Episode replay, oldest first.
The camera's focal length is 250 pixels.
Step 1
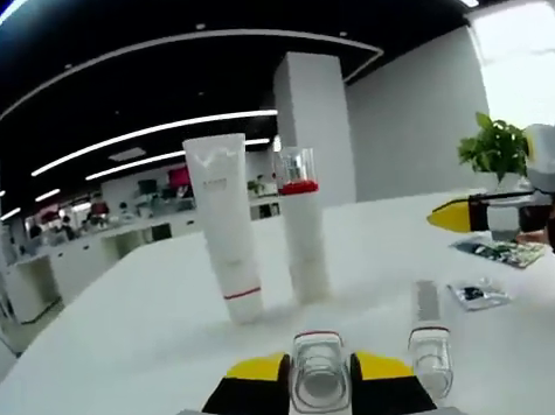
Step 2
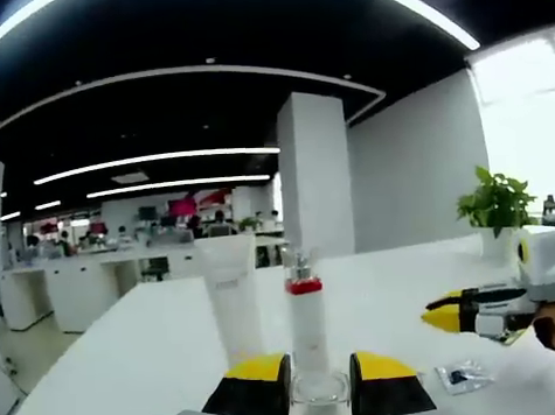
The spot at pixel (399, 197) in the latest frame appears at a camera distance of 3.132 metres.
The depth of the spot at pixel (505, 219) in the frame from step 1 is 0.142 metres.
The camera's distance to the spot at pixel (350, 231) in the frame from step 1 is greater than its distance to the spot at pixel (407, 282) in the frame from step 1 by 0.321 metres.
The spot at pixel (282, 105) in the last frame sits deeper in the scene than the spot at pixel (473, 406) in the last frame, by 3.406 metres.
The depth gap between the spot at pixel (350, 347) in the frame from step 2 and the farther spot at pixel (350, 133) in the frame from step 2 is 3.868 metres.
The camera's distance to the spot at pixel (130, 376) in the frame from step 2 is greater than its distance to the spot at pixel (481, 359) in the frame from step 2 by 0.063 metres.
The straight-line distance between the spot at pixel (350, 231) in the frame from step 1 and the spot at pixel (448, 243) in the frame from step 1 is 0.247 metres.
